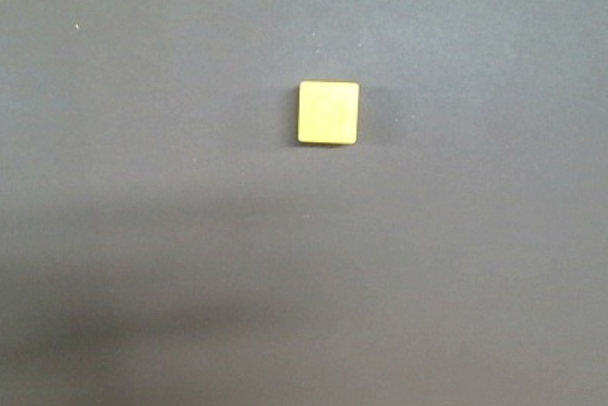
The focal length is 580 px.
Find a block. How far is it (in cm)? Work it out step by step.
Position in the image: (328, 114)
Opposite edges: (327, 81), (327, 146)
Size in pixels = 146 - 81 = 65 px
Actual size: about 5.2 cm
Depth = focal length * actual size / size in pixels = 580 * 5.2 / 65 = 46.4 cm
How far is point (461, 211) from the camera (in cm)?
55.6
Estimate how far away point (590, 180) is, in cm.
54.7
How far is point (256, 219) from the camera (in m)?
0.560
